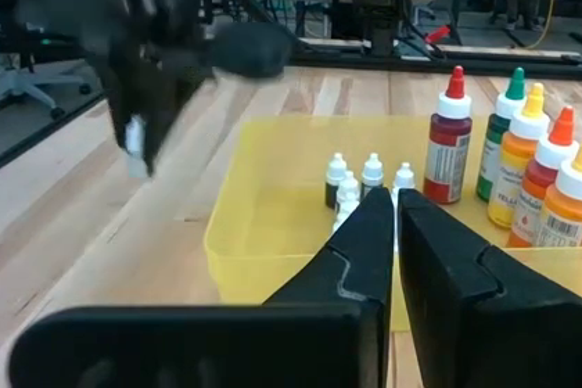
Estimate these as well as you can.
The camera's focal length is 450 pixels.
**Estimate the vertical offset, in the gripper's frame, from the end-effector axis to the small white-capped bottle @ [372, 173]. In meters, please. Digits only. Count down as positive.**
0.100

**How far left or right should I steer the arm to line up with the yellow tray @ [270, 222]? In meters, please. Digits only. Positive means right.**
-0.082

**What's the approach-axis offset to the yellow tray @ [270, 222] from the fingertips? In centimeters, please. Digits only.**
22.5

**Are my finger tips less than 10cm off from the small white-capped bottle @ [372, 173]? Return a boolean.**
false

